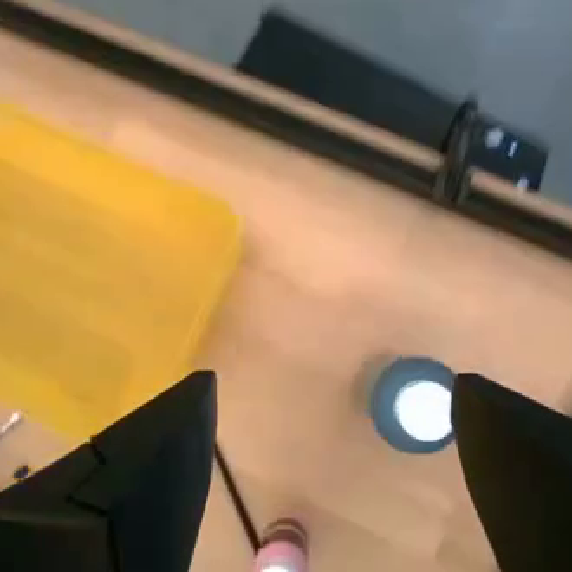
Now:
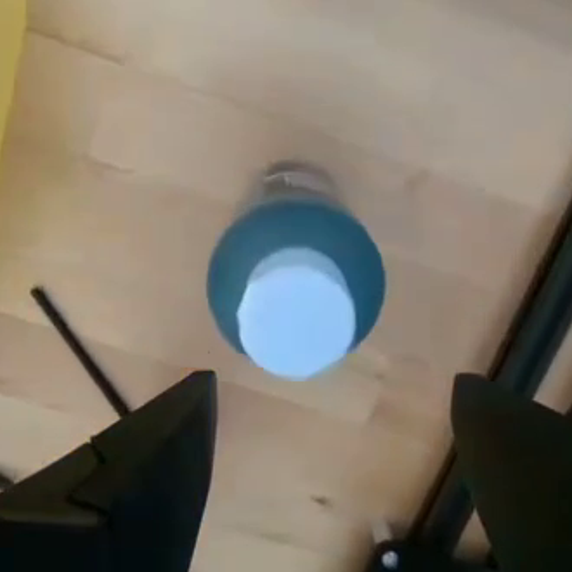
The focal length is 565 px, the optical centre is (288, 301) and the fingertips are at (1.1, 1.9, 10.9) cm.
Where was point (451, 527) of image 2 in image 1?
out of view
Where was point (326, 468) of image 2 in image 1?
out of view
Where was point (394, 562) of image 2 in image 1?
out of view
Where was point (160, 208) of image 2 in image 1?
[303, 378]
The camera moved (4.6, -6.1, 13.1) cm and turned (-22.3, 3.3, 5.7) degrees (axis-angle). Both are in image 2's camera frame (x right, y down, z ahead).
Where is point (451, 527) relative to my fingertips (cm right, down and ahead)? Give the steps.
Same point in image 1: out of view, so can't triangulate
Depth ≈ 32.6 cm
Right of the camera ≈ 9.5 cm
Down from the camera ≈ 13.2 cm
From the fingertips = (right, down, depth) - fingertips = (9.5, 13.2, 32.6) - (1.1, 1.9, 10.9) = (8.4, 11.3, 21.7) cm
Is that point where the fingertips would close? no
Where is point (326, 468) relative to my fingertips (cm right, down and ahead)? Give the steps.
Same point in image 1: out of view, so can't triangulate
Depth ≈ 33.1 cm
Right of the camera = (x - centre x) * depth / focal length = (326 - 288) * 33.1 / 565 = 2.2 cm
Down from the camera = (y - centre y) * depth / focal length = (468 - 301) * 33.1 / 565 = 9.8 cm
From the fingertips = (right, down, depth) - fingertips = (2.2, 9.8, 33.1) - (1.1, 1.9, 10.9) = (1.1, 7.9, 22.2) cm
Is that point where the fingertips would close? no
